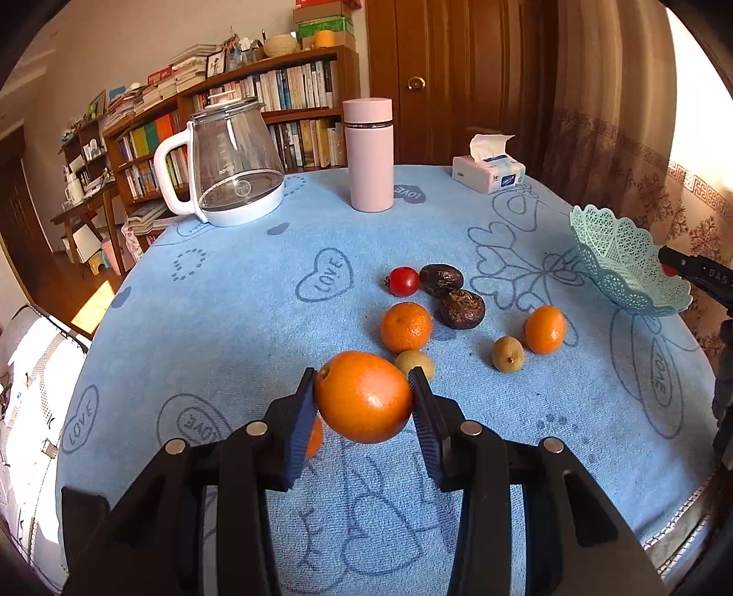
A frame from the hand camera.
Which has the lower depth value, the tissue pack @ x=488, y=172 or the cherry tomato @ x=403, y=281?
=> the cherry tomato
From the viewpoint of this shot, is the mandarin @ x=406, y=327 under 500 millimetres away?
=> yes
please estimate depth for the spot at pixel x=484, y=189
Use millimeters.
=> 440 millimetres
